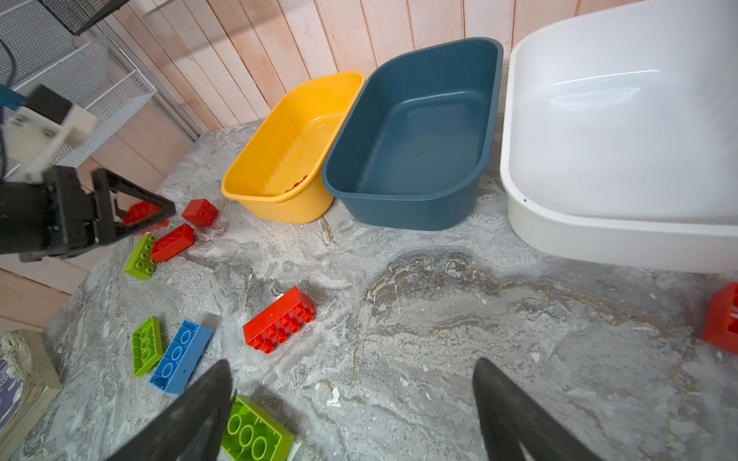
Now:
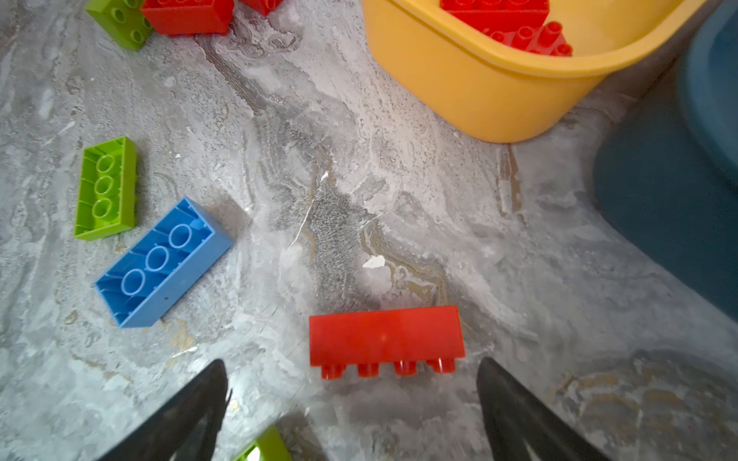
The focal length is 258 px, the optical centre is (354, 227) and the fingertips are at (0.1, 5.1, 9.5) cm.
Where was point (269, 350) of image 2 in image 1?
[240, 367]
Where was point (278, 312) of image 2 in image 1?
[241, 348]
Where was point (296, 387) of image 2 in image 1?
[256, 375]
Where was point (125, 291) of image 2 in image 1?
[164, 376]
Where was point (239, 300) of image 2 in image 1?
[222, 355]
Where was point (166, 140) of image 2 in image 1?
[172, 307]
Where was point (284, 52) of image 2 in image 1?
[221, 236]
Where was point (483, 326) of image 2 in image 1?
[329, 294]
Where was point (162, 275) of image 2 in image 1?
[179, 358]
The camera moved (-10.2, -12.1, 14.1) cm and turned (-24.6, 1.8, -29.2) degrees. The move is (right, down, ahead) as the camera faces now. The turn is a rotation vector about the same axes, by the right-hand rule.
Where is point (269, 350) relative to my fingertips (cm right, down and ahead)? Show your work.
In image 1: (240, 367)
Lens distortion: small
With the camera's turn undone = (240, 367) rotated by (24.6, -1.8, 29.2) degrees = (216, 182)
Shift in y = 182 - 350 = -168 px
Pixels from centre = 182 - 227 = -45 px
Depth = (focal length * move down - pixels from centre * move ahead) / shift = (258 * (-12.1) - (-45) * 14.1) / (-168) = (-3121.8 - (-634.5)) / (-168) = -2487.3 / (-168) = 14.8 cm
Right of the camera: about -4.8 cm
Down from the camera: about 6.6 cm
From the fingertips = (right, down, depth) - fingertips = (-4.8, 6.6, 14.8) - (0.1, 5.1, 9.5) = (-4.9, 1.5, 5.3) cm
Is that point where the fingertips would close? no
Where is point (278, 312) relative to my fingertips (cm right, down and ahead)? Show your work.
In image 1: (241, 348)
Lens distortion: small
With the camera's turn undone = (241, 348) rotated by (24.6, -1.8, 29.2) degrees = (222, 167)
Shift in y = 167 - 312 = -145 px
Pixels from centre = 167 - 227 = -60 px
Depth = (focal length * move down - pixels from centre * move ahead) / shift = (258 * (-12.1) - (-60) * 14.1) / (-145) = (-3121.8 - (-846)) / (-145) = -2275.8 / (-145) = 15.7 cm
Right of the camera: about -4.6 cm
Down from the camera: about 4.9 cm
From the fingertips = (right, down, depth) - fingertips = (-4.6, 4.9, 15.7) - (0.1, 5.1, 9.5) = (-4.7, -0.2, 6.2) cm
Is that point where the fingertips would close? no
